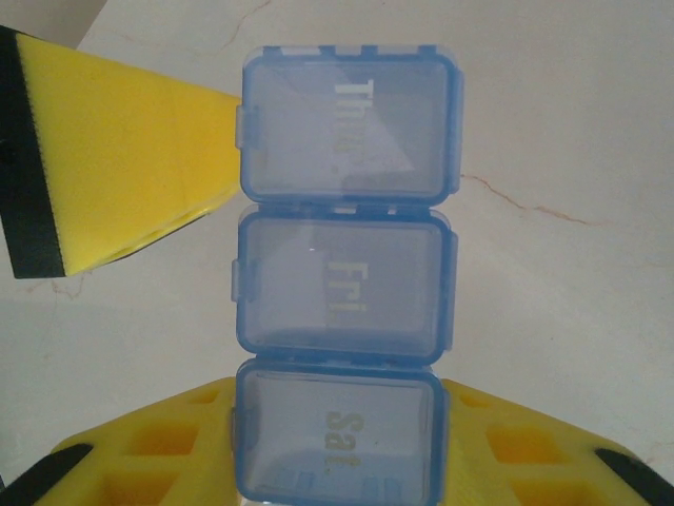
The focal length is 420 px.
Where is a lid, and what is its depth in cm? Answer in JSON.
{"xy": [329, 434], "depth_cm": 7.7}
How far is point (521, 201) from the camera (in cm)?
21.8
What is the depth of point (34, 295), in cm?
36.9
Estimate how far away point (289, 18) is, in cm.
30.8
